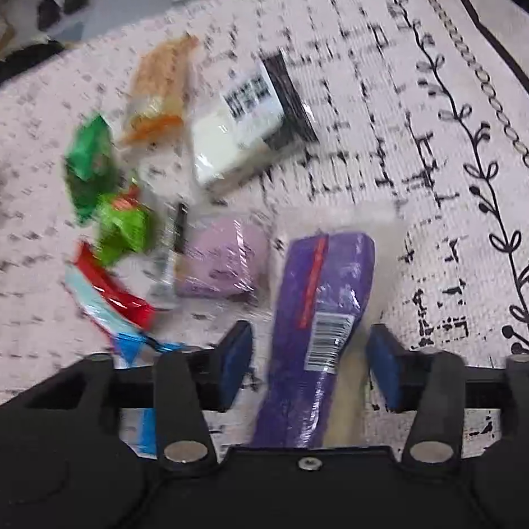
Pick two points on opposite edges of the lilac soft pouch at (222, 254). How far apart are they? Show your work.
Real size ≈ 3.9 cm
Edge pixels: (184, 252), (268, 257)
Size in pixels = √((268 − 184)² + (257 − 252)²) = 84 px
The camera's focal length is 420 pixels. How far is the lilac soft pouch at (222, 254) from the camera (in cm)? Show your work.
Distance = focal length × real size / size in pixels = 420 × 3.9 / 84 = 19.5 cm
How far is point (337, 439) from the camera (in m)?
0.127
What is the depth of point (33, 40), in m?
1.375
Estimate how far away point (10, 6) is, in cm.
178.1
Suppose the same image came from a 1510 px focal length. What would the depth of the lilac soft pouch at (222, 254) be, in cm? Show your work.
Distance = focal length × real size / size in pixels = 1510 × 3.9 / 84 = 70.1 cm
